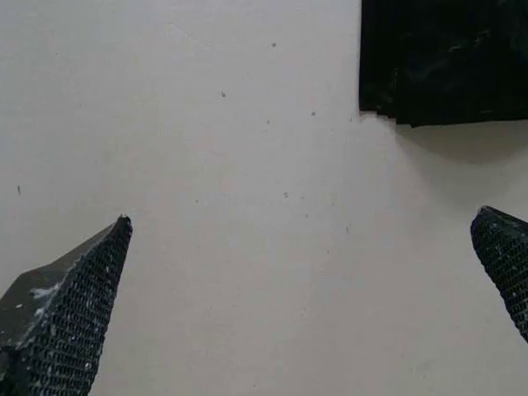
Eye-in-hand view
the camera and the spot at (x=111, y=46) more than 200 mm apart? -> yes
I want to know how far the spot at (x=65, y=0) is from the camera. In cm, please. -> 49.1
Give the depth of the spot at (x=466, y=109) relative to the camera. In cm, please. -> 47.9
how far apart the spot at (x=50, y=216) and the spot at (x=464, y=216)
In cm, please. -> 52.3
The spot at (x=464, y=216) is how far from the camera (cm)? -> 52.9
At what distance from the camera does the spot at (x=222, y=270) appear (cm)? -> 55.1
